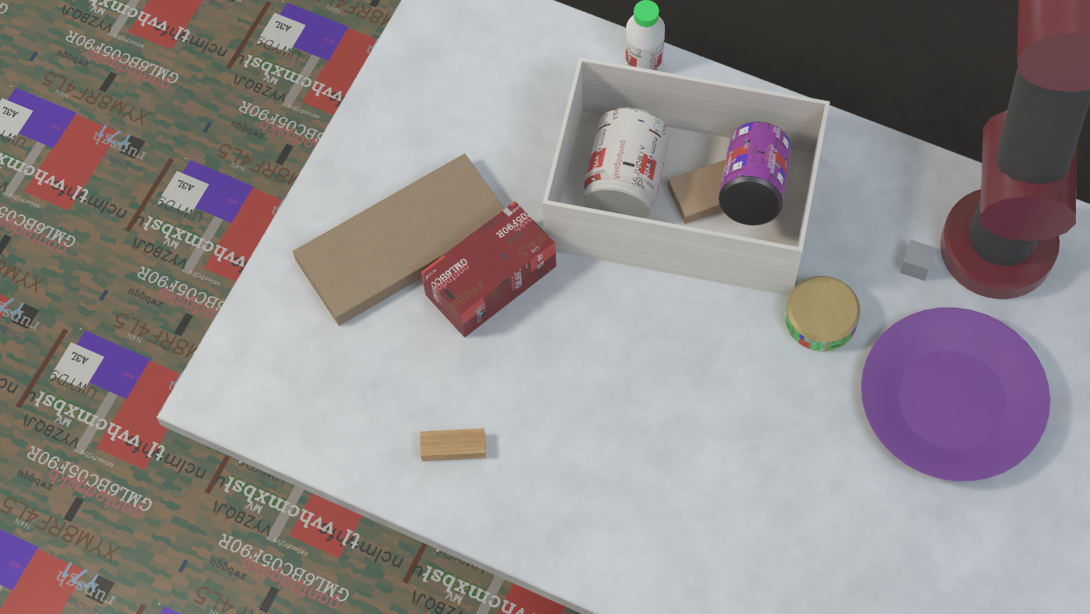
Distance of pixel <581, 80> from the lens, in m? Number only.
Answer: 2.29
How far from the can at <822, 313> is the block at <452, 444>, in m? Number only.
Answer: 0.45
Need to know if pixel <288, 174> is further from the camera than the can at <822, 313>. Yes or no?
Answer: Yes.
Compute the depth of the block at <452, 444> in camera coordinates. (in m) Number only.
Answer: 2.17
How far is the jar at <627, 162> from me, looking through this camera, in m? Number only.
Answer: 2.24
